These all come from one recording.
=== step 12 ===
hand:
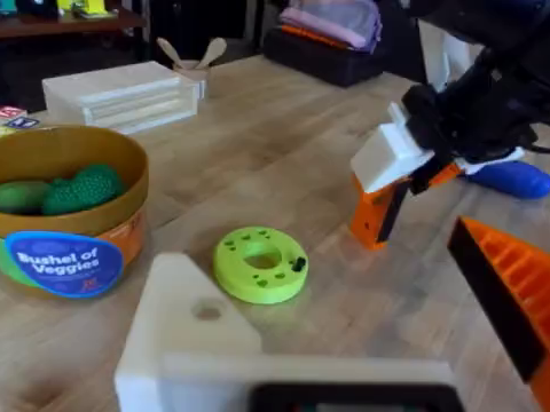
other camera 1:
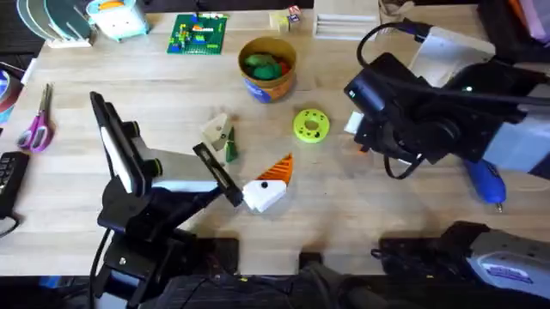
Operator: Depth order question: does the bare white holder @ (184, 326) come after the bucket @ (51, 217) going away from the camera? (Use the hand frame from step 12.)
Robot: No
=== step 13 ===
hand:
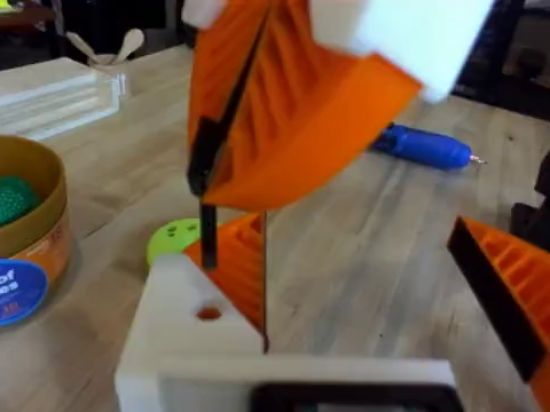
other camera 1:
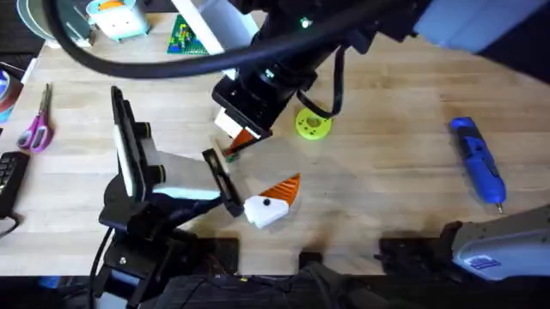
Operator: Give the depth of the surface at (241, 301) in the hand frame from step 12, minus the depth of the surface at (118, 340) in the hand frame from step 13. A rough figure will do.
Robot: 5 centimeters
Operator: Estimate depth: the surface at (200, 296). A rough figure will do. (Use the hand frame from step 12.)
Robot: 12 centimeters
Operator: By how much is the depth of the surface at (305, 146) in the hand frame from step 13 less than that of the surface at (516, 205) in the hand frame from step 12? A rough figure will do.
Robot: 48 centimeters
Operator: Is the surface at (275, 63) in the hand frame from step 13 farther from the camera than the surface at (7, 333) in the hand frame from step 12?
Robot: No
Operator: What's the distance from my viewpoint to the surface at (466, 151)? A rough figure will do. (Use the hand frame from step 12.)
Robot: 32 centimeters
